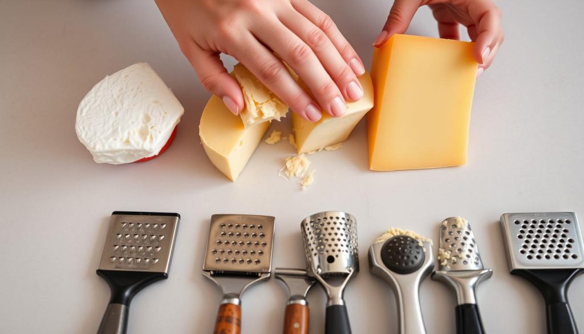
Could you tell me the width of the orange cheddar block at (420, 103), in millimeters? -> 82 millimetres
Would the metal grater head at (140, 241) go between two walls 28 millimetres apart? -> no
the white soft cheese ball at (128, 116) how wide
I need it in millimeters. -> 88 millimetres
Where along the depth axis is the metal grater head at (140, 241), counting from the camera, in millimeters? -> 521 millimetres
